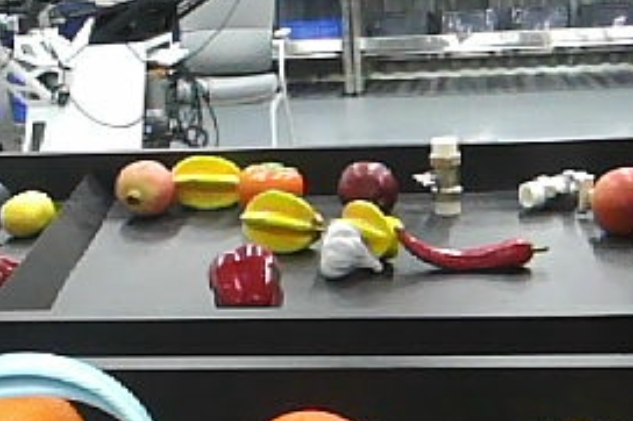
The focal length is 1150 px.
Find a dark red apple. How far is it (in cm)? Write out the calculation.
Position in the image: (364, 180)
Endpoints: (340, 176), (399, 190)
Span in pixels = sqrt((399 - 340)^2 + (190 - 176)^2) = 61 px
Physical span ≈ 7.6 cm
Distance from the camera = focal length * physical span / span in pixels = 1150 * 7.6 / 61 = 143.3 cm
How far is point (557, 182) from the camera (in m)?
1.46
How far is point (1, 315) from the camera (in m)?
0.96
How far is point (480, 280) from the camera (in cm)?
121.0
